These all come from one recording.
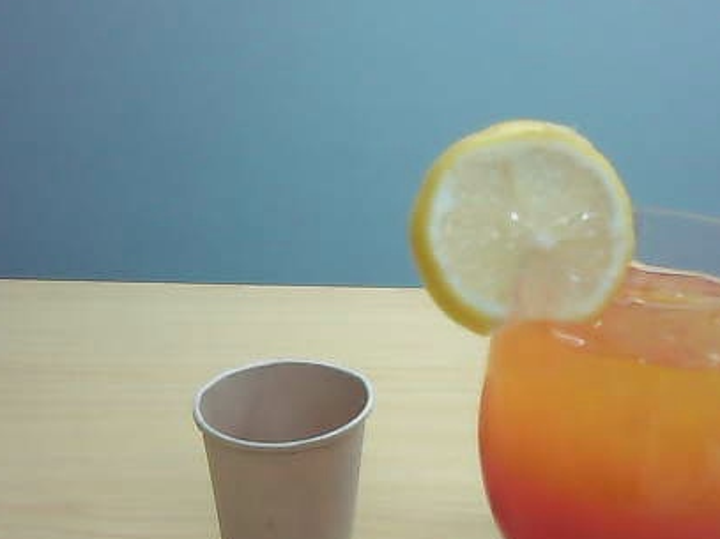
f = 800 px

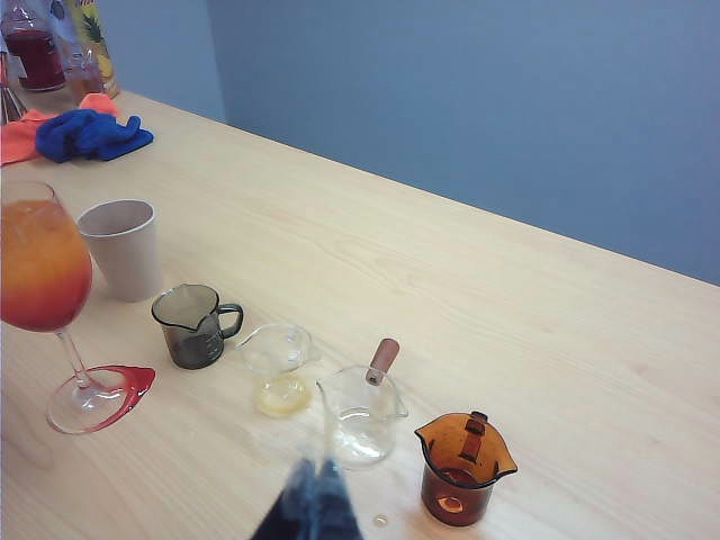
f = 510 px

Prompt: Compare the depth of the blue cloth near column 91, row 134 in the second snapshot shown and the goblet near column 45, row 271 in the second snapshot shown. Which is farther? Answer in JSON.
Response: {"estimate": "blue cloth"}

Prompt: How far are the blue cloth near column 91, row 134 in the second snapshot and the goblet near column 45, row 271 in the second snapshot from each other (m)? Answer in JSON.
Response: {"estimate_m": 0.566}

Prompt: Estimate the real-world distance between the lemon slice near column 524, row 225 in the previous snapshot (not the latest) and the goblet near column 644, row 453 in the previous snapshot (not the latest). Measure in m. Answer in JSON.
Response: {"estimate_m": 0.057}

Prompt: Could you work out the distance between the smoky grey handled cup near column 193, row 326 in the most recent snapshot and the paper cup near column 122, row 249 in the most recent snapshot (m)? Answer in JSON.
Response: {"estimate_m": 0.128}

